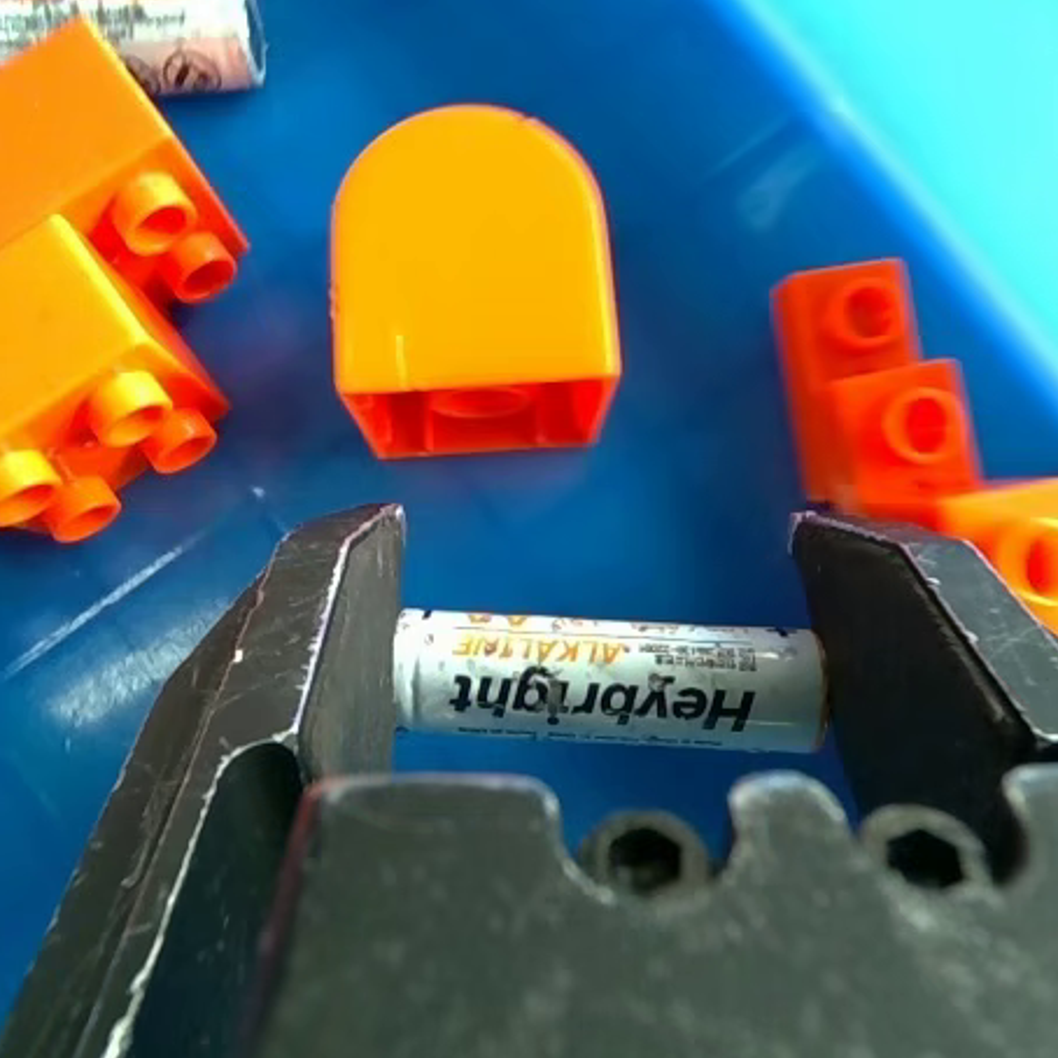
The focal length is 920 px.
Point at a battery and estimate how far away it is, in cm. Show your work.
Pixel: (485, 674)
Opposite edges: (606, 739), (612, 623)
Apparent size = √((612 − 606)² + (739 − 623)²) = 116 px
Real size ≈ 1.3 cm
Distance = focal length × real size ÷ apparent size = 920 × 1.3 ÷ 116 = 10.3 cm
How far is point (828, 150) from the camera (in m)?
0.136
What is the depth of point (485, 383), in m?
0.101
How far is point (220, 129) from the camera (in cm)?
13.9
